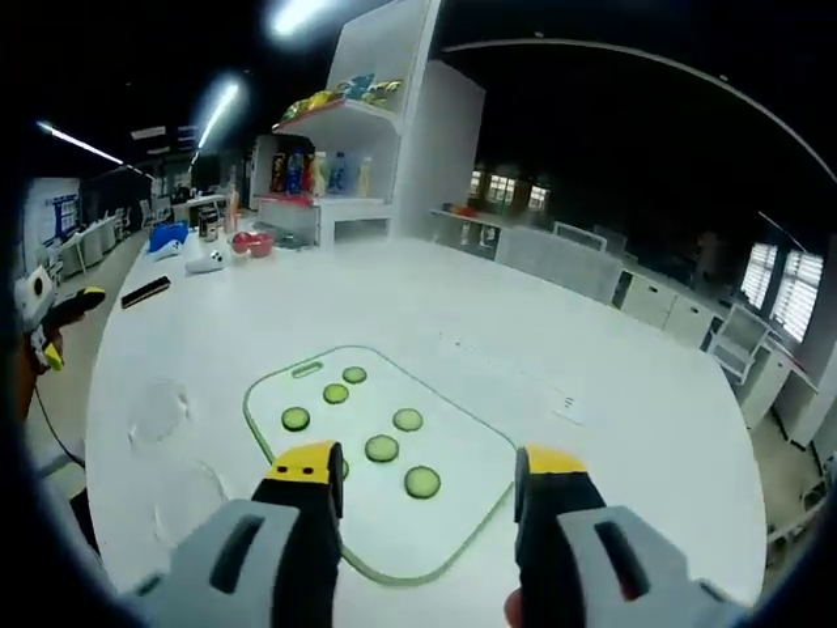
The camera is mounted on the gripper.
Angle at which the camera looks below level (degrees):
27
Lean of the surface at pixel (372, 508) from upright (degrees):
90
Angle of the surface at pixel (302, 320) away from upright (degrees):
90
